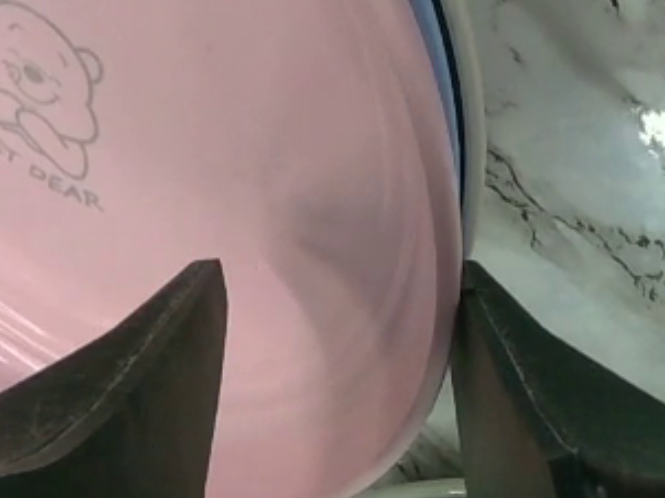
**Question:** Work out whether pixel (349, 305) or pixel (529, 417) is the more distant one.
**Answer:** pixel (349, 305)

**Question:** Depth to pixel (122, 126), please. Report lengths in cm. Roughly is fine. Say it as you would aloud.
**Answer:** eighteen centimetres

**Question:** Estimate the extra distance from the camera to pixel (404, 413) compared with pixel (474, 430). Report lengths in cm. Roughly is fine. Say it as you would aloud.
**Answer:** four centimetres

**Question:** Which is at less depth: pixel (304, 287) or pixel (371, 113)?
**Answer:** pixel (371, 113)

**Question:** How far off is pixel (122, 126) from pixel (474, 430)? Report lengths in cm. Roughly is fine. Say it as you would aloud.
**Answer:** ten centimetres

**Question:** Could you tell me how far apart pixel (404, 413) and pixel (529, 417) really are? Report lengths in cm. Roughly is fine. Say it as you would aloud.
**Answer:** eight centimetres

